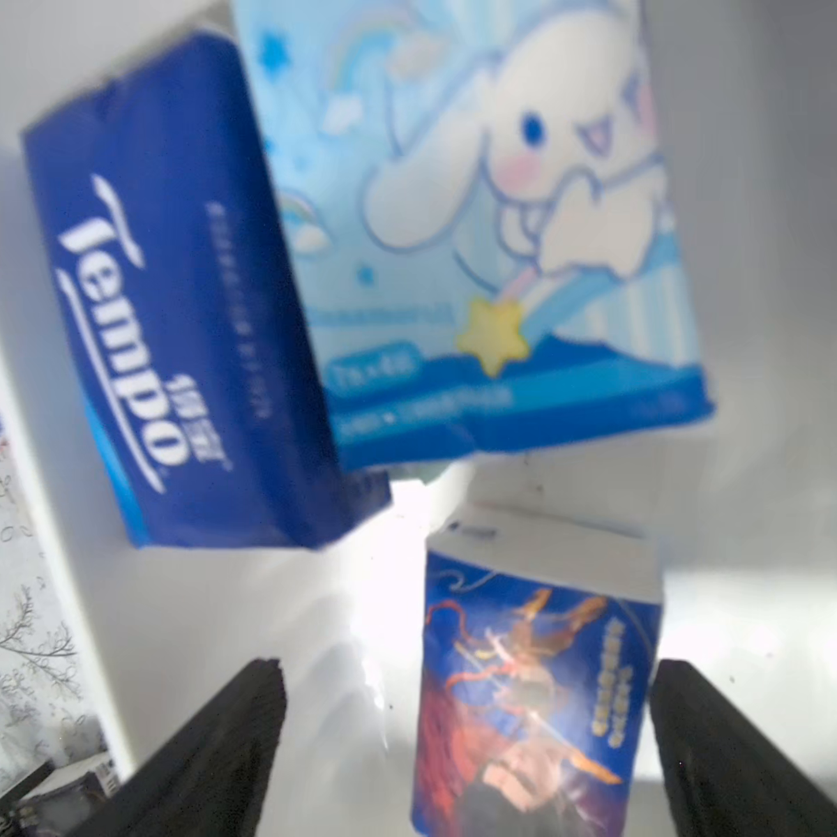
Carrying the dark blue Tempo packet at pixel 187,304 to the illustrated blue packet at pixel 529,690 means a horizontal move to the right in the frame.
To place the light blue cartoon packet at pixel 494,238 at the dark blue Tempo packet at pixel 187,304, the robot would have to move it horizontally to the left in the image.
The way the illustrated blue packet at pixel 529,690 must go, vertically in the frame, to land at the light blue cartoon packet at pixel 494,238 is up.
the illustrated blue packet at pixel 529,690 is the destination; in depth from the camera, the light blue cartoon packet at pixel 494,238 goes farther
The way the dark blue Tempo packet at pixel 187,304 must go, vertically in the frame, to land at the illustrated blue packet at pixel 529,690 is down.
